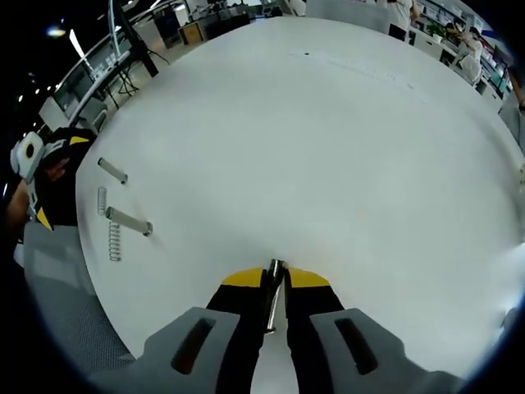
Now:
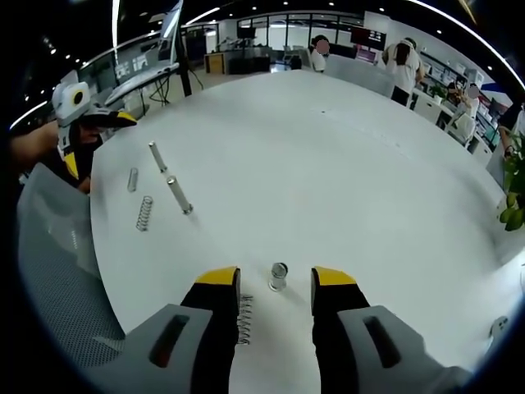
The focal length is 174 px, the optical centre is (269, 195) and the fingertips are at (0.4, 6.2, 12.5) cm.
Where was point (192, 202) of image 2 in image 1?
[151, 220]
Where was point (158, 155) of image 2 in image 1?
[113, 169]
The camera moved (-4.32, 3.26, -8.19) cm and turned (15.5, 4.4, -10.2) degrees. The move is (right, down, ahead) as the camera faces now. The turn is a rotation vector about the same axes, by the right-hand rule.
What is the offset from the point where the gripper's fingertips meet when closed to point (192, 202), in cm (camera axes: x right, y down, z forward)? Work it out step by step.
Same point in image 1: (151, 220)
Lens distortion: too large to triangulate
Depth ≈ 22.5 cm
Right of the camera ≈ -10.7 cm
Down from the camera ≈ 1.0 cm
Offset = (right, down, depth) - fingertips = (-10.7, 1.0, 22.5) - (0.4, 6.2, 12.5) = (-11.1, -5.2, 10.0) cm
Is that point where the fingertips would close? no
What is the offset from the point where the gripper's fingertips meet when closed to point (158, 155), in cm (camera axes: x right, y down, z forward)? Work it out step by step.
Same point in image 1: (113, 169)
Lens distortion: too large to triangulate
Depth ≈ 24.2 cm
Right of the camera ≈ -18.3 cm
Down from the camera ≈ -6.5 cm
Offset = (right, down, depth) - fingertips = (-18.3, -6.5, 24.2) - (0.4, 6.2, 12.5) = (-18.7, -12.7, 11.7) cm
Is that point where the fingertips would close? no
